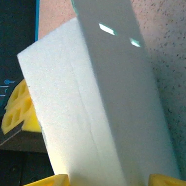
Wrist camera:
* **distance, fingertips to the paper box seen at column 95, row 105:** 4.0 centimetres.
